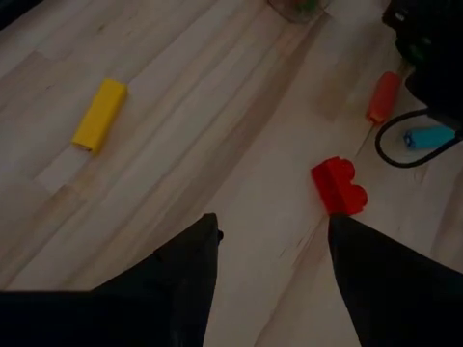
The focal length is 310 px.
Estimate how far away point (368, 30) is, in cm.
44.9
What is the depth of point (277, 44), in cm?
39.8
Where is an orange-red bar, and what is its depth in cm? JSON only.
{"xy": [382, 96], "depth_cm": 40.2}
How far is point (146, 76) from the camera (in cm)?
34.0
